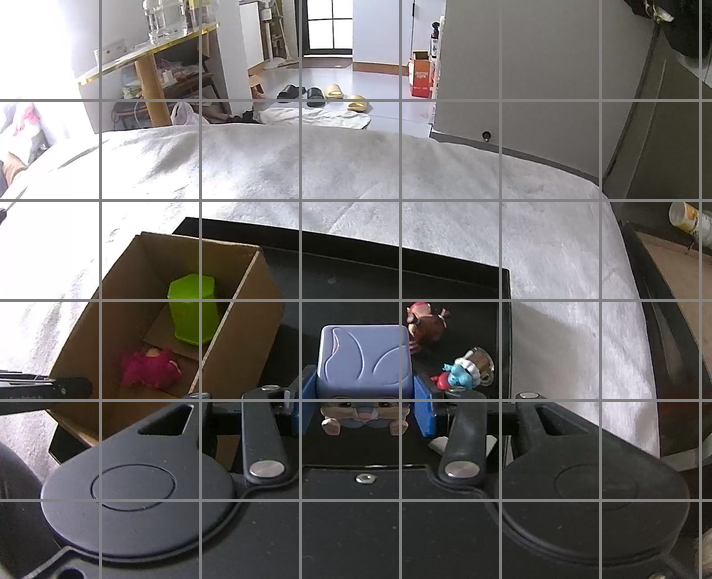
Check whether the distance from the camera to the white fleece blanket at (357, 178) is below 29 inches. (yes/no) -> Yes
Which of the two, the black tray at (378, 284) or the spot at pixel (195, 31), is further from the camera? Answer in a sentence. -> Comparing the spot at pixel (195, 31) and the black tray at (378, 284), the more distant object is the spot at pixel (195, 31).
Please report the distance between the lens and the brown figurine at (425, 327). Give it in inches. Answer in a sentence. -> Measured from the camera, the brown figurine at (425, 327) is 12.3 inches away.
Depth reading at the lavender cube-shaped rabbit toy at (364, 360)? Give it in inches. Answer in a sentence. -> The lavender cube-shaped rabbit toy at (364, 360) is at a depth of 5.2 inches.
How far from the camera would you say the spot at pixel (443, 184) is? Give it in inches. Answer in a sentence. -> The range from the camera to the spot at pixel (443, 184) is 20.2 inches.
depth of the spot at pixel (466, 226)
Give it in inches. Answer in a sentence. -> Along the camera's viewing axis, the spot at pixel (466, 226) is 17.8 inches out.
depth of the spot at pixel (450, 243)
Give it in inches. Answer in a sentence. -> From the lens, the spot at pixel (450, 243) is about 17.0 inches away.
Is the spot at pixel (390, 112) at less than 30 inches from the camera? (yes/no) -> No
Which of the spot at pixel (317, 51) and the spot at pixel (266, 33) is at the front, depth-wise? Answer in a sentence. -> Out of the spot at pixel (317, 51) and the spot at pixel (266, 33), closest to the camera is the spot at pixel (266, 33).
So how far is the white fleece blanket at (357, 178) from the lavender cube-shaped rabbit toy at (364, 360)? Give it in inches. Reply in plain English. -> Straight-line distance, the white fleece blanket at (357, 178) to the lavender cube-shaped rabbit toy at (364, 360): 17.8 inches.
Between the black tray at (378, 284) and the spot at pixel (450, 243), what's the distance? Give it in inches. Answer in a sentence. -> The distance of the black tray at (378, 284) from the spot at pixel (450, 243) is about 5.0 inches.
